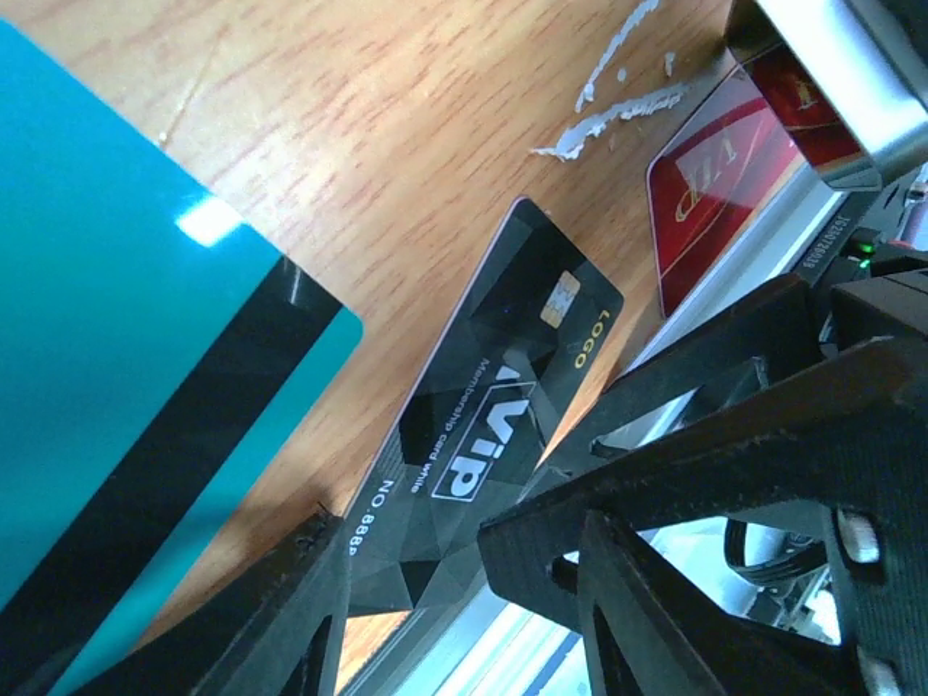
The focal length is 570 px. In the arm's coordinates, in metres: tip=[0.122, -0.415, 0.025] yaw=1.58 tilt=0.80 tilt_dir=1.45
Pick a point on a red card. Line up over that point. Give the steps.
Red card: at (718, 189)
Going straight down, the gripper lands at: (400, 492)
Offset right in the picture: about 0.109 m
Offset up in the picture: about 0.036 m
Picture right, in the arm's axes = (cos(yaw), sin(yaw)) = (cos(1.58), sin(1.58)) = (-0.009, 1.000)
Picture up, in the arm's axes = (-sin(yaw), cos(yaw)) = (-1.000, -0.009)
Move = offset right * picture right + offset up * picture up = 0.109 * (-0.009, 1.000) + 0.036 * (-1.000, -0.009) = (-0.037, 0.109) m
New position = tip + move = (0.122, -0.415) + (-0.037, 0.109) = (0.085, -0.306) m
Distance to move = sqrt((-0.037)^2 + 0.109^2) = 0.115 m
Already lined up (within 0.02 m)? 0.115 >= 0.02, so no
